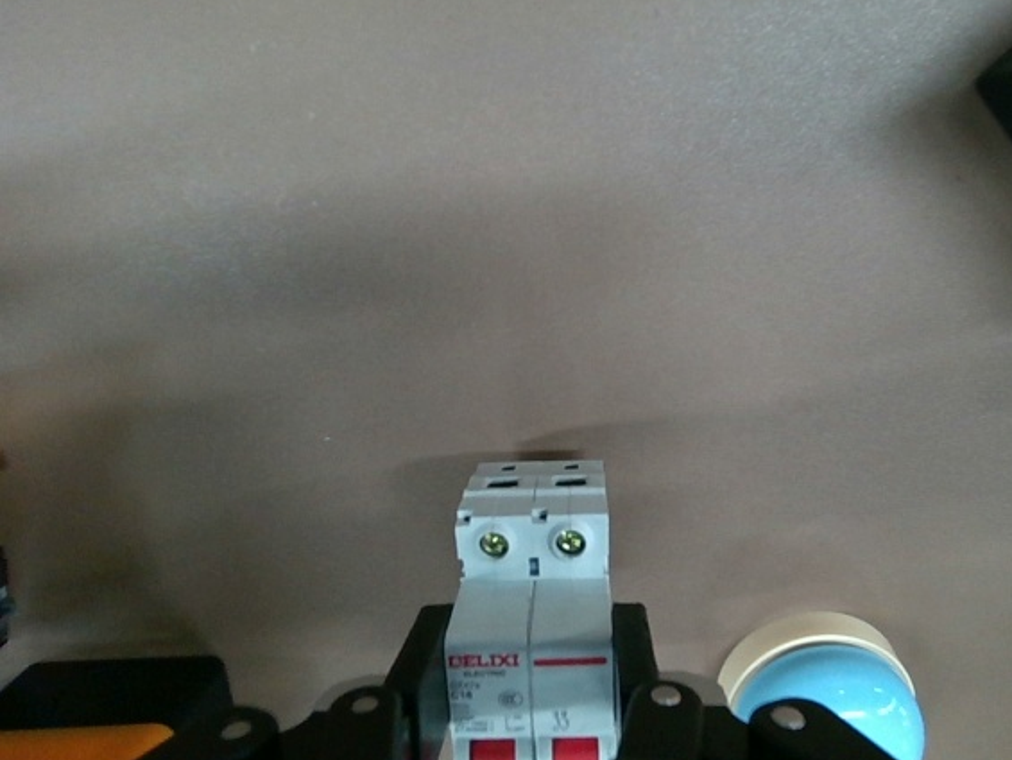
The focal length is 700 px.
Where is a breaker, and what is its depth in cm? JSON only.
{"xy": [531, 671], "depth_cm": 14.2}
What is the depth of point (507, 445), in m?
0.21
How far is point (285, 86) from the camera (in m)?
0.18
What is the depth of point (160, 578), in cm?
22.7
